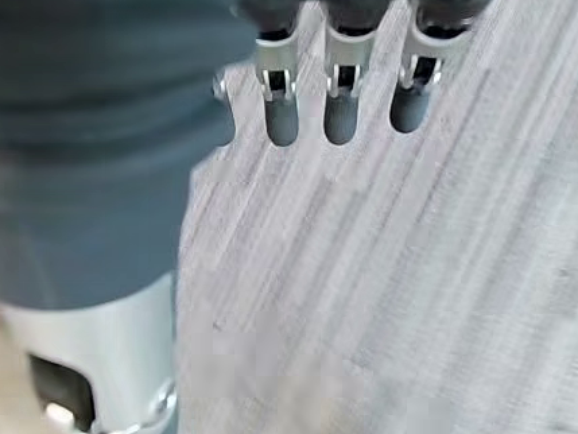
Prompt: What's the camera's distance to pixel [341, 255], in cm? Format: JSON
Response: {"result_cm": 67.3}

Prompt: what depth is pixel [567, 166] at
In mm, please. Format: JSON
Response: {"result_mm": 565}

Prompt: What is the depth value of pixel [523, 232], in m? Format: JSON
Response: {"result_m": 0.570}

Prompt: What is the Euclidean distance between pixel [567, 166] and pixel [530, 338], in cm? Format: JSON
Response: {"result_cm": 22.3}

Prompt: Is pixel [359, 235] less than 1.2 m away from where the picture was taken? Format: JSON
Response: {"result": true}

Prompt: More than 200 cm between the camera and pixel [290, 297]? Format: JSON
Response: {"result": false}

